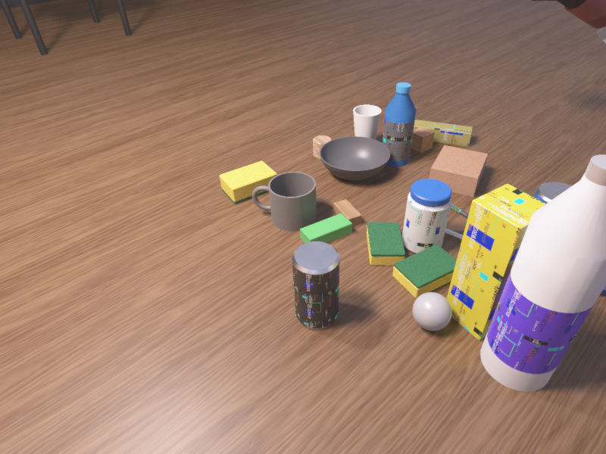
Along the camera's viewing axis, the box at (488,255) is 20.9 in out.
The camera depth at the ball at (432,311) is 23.2 in.
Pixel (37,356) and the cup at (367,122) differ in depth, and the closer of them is pixel (37,356).
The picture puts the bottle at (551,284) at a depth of 17.1 in.
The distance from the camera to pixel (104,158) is 42.0 in.
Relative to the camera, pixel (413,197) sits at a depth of 27.3 in.
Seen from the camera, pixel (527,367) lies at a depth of 20.2 in.
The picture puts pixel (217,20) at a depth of 84.9 in.
